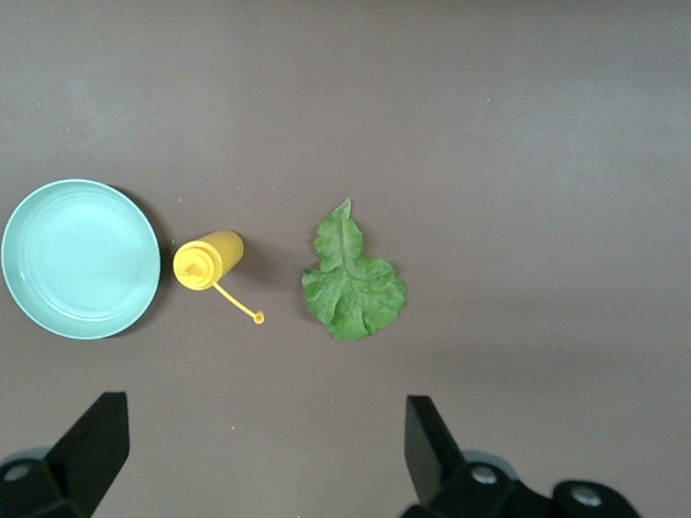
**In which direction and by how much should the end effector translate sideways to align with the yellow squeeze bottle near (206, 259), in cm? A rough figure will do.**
8cm left.

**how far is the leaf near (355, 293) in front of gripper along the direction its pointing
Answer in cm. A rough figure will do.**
41cm from the fingertips.

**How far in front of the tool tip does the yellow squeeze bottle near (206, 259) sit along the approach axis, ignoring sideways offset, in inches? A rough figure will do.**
Approx. 11in.

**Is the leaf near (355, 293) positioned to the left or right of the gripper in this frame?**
Looks like right.

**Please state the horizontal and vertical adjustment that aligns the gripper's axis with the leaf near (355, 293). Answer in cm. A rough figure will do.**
Move 8cm right and 6cm down.

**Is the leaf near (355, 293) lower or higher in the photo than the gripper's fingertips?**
In the photo, the leaf near (355, 293) appears higher than the gripper's fingertips.

